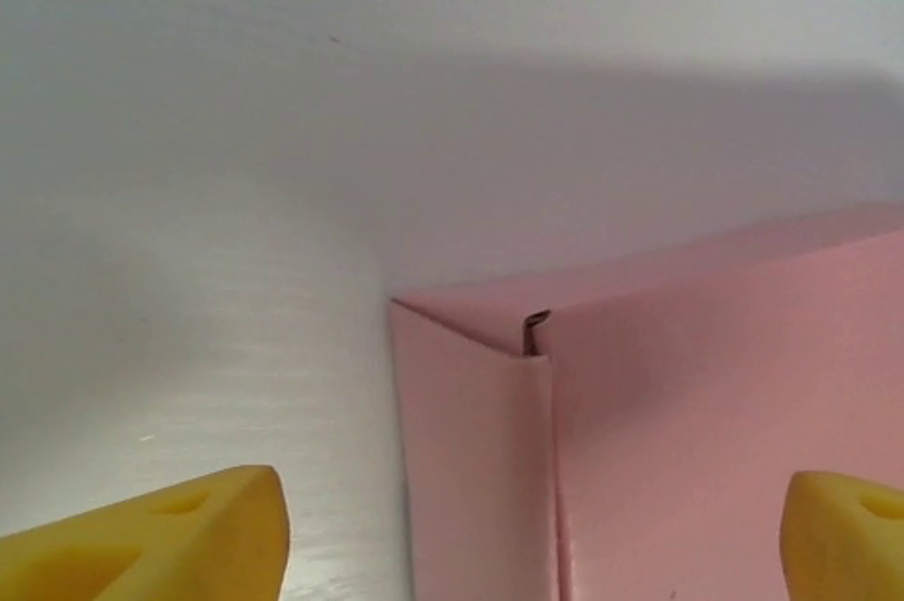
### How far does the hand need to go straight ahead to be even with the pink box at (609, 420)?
Along where the gripper points, the separation between its tips and the pink box at (609, 420) is 2 cm.

